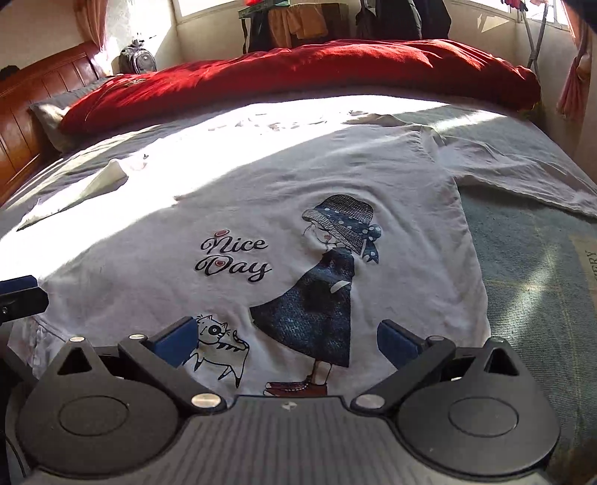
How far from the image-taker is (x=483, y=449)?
3.4cm

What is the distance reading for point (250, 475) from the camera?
0.037m

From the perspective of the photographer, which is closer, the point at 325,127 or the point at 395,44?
the point at 325,127

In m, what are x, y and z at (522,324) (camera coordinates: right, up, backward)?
(0.175, -0.050, -0.148)

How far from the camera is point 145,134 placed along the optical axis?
2.073 ft

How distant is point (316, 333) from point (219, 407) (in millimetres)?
125

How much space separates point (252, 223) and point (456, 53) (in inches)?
30.61

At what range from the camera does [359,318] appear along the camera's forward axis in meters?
0.178

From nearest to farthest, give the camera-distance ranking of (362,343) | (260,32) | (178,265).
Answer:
(362,343), (178,265), (260,32)

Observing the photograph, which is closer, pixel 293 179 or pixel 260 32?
pixel 293 179

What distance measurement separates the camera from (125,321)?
0.200m

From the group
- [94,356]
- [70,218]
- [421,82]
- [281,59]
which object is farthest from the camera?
[281,59]

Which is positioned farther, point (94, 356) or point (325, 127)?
point (325, 127)

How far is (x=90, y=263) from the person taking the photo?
0.258 m

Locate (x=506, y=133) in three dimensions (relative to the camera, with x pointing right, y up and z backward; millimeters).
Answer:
(424, 242, -377)

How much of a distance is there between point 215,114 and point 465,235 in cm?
62.4

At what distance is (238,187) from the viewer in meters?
0.307

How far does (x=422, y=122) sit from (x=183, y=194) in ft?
1.338

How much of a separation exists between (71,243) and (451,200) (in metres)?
0.466

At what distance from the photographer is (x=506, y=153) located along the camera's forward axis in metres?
0.312

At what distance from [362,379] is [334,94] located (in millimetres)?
630

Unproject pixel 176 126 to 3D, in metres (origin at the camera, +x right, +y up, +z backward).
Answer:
(-0.286, 0.334, -0.613)

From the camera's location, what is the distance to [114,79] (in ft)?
3.263
